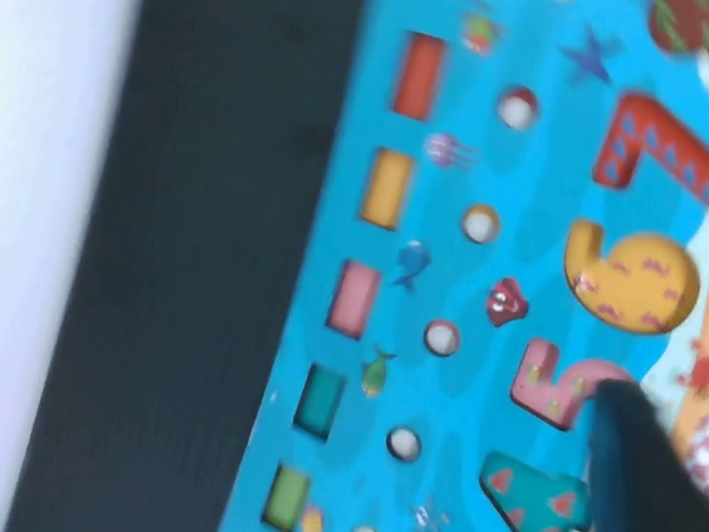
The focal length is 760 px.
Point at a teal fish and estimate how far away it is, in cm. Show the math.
Pixel: (375, 371)
Edge pixels: (365, 396), (382, 351)
Size in pixels = √((382 - 365)² + (396 - 351)²) = 48 px
Actual size ≈ 1.7 cm
Distance = focal length · actual size / size in pixels = 760 · 1.7 / 48 = 26.9 cm
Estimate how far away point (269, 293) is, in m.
0.272
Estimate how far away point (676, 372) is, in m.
0.220
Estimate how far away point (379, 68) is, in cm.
24.3
